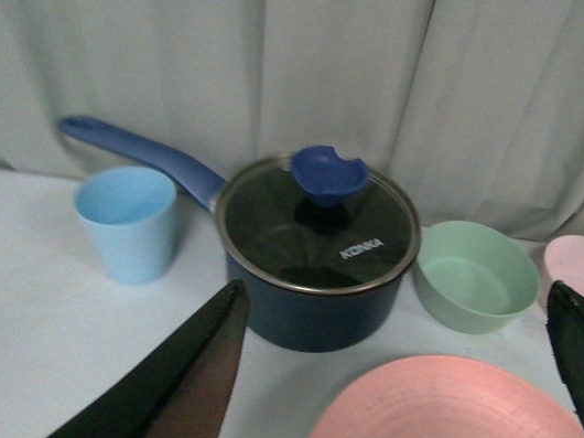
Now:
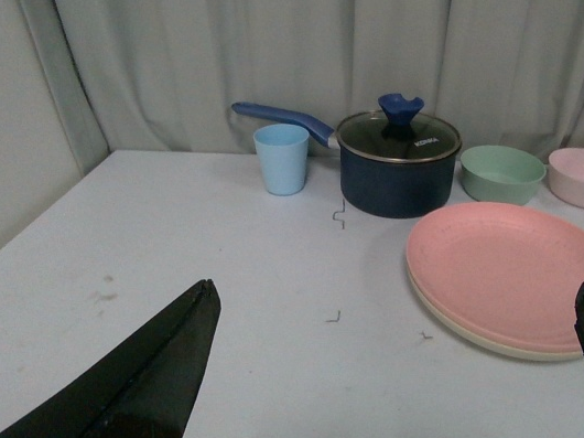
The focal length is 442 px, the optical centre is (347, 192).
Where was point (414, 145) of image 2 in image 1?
[341, 255]
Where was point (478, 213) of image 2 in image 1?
[432, 372]
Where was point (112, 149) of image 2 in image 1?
out of view
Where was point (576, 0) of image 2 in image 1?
out of view
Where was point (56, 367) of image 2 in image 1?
out of view
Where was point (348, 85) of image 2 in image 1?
[255, 111]
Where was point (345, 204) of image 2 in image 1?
hidden
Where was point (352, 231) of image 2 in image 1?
hidden
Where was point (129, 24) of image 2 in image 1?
out of view
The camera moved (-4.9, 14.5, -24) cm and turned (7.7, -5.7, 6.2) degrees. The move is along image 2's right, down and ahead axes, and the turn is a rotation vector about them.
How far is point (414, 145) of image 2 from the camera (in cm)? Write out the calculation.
Match in image 1: (341, 255)
Lens distortion: small
Corrected for the turn = (341, 255) rotated by (-7.7, 5.7, -6.2) degrees = (396, 315)
Shift in y = 315 - 145 = 170 px
Pixels from centre = 315 - 192 = 123 px
Depth = (focal length * move down - pixels from centre * move ahead) / shift = (442 * 14.5 - 123 * (-24)) / 170 = (6409 - (-2952)) / 170 = 9361 / 170 = 55.1 cm
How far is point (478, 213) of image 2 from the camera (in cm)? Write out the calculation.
Match in image 1: (432, 372)
Lens distortion: small
Corrected for the turn = (432, 372) rotated by (-7.7, 5.7, -6.2) degrees = (511, 438)
Shift in y = 438 - 213 = 225 px
Pixels from centre = 438 - 192 = 246 px
Depth = (focal length * move down - pixels from centre * move ahead) / shift = (442 * 14.5 - 246 * (-24)) / 225 = (6409 - (-5904)) / 225 = 12313 / 225 = 54.7 cm
